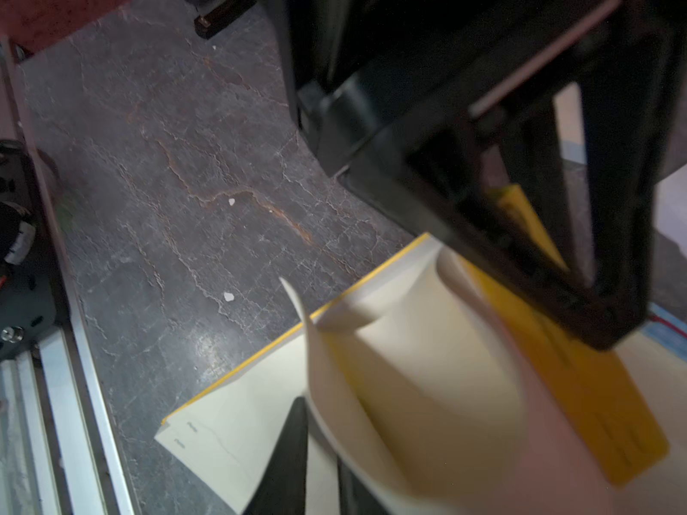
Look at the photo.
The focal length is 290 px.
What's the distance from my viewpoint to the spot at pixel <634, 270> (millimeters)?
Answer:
It's 75 millimeters away.
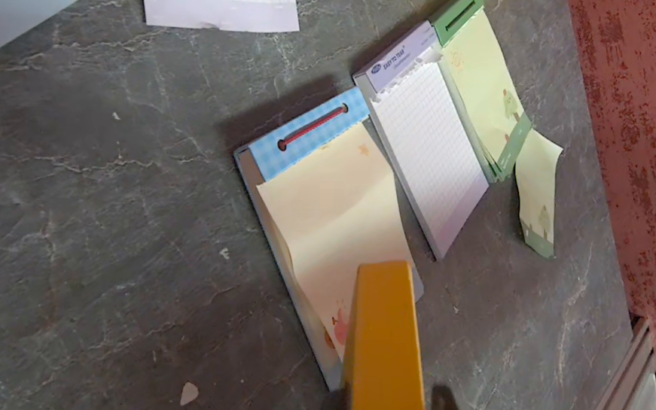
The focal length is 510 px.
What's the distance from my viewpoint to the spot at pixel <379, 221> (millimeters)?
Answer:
It's 323 millimeters away.
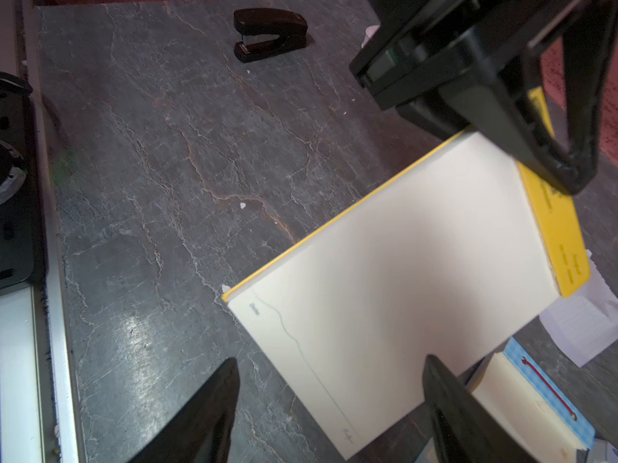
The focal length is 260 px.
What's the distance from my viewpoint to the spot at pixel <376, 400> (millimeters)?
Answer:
It's 111 millimeters away.
